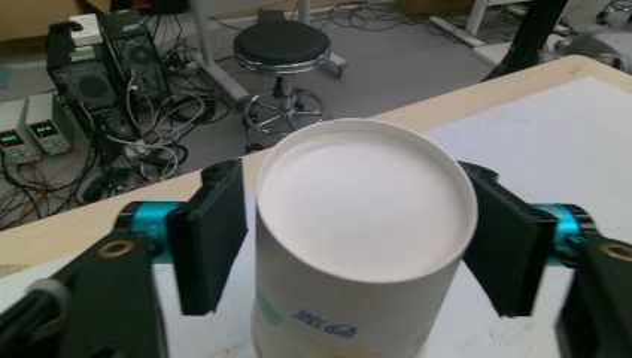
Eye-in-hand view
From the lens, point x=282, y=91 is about 108.0 cm away.
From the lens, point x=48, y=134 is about 121.7 cm away.
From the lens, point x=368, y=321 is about 6.8 cm away.
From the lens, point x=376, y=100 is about 158.6 cm away.
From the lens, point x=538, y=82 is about 51.3 cm away.
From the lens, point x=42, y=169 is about 124.7 cm away.
